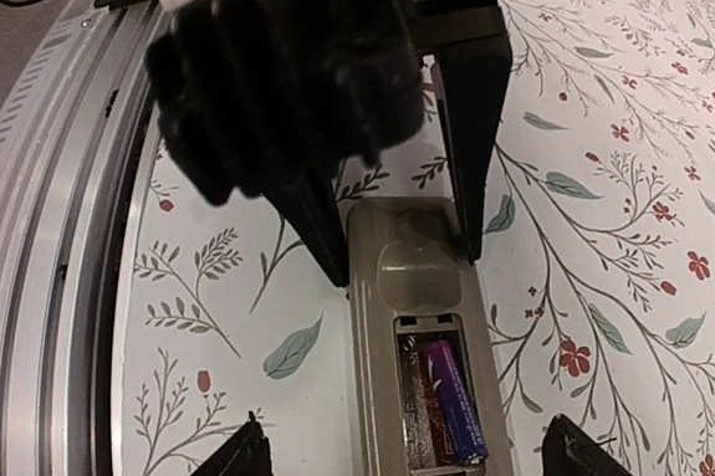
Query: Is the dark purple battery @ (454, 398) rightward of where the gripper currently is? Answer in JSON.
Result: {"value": true}
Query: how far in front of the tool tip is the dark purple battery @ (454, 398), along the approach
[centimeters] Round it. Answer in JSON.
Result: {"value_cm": 3}
